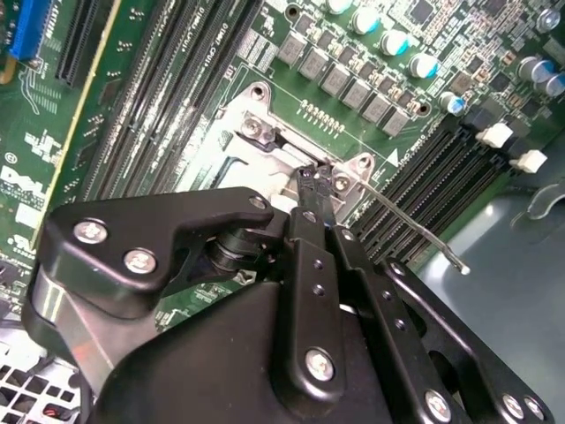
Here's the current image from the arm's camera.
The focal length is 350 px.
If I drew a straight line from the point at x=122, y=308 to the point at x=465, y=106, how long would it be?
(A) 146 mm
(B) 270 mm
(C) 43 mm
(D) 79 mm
(A)
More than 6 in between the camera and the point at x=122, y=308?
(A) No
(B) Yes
(A)
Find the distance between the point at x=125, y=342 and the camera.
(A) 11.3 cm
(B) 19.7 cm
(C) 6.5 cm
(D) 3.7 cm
(C)
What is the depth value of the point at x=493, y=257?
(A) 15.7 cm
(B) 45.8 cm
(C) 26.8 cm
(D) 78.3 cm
(A)
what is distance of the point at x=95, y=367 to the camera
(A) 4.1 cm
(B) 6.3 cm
(B)
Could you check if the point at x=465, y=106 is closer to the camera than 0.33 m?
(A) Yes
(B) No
(A)
